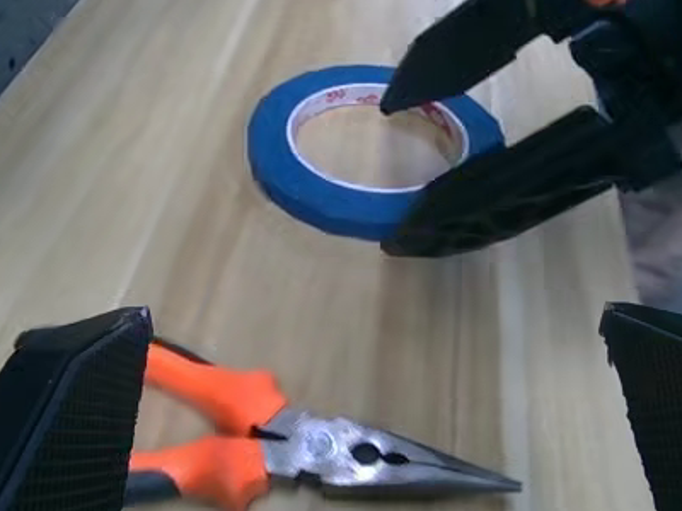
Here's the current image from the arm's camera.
In this image, is the spot at <109, 348> over 6cm away from the camera? (yes/no)

yes

I want to know how far the spot at <26, 385> is from the camera. (in cm) No need to be exact.

7

I need to know which is nearer the camera, the spot at <145, 80> or the spot at <411, 402>.

spot at <411, 402>

whether the spot at <536, 435> is farther from the viewer than the spot at <2, 184>
(yes/no)

no

